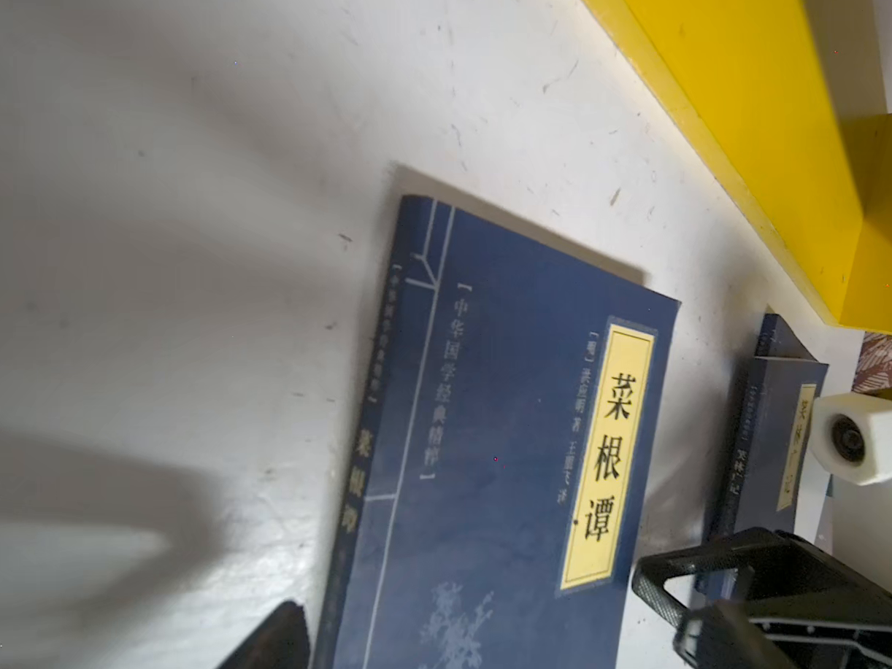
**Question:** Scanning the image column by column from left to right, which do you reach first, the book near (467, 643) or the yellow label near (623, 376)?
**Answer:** The book.

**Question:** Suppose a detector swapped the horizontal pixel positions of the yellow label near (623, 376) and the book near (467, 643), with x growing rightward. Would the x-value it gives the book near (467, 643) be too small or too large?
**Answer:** Too large.

